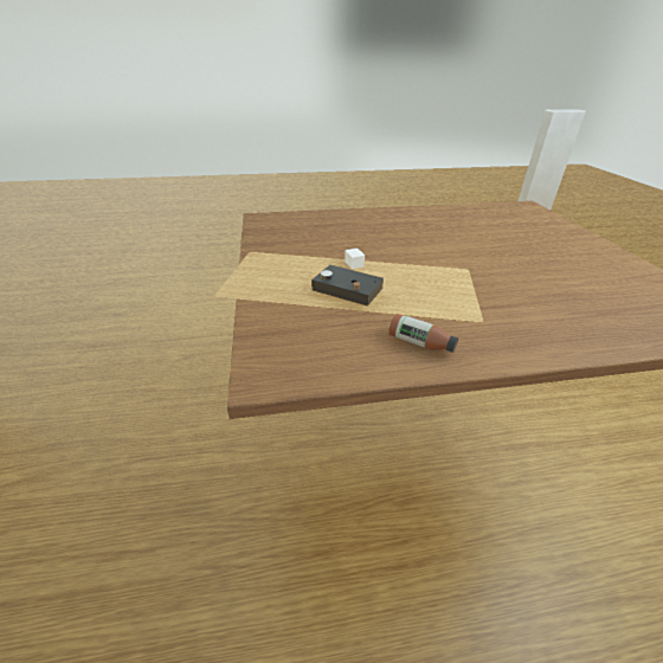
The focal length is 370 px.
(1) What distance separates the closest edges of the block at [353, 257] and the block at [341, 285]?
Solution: 5.7cm
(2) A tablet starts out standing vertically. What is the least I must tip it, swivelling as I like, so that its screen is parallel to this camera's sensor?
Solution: 37°
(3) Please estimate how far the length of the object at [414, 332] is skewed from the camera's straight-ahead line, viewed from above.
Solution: 58°
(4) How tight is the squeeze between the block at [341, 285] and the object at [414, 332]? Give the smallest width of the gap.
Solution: 9.8cm
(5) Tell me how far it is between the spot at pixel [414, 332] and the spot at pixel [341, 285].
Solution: 22.8cm
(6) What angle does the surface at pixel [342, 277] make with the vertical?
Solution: 90°
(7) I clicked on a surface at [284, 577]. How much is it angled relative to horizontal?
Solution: 0°
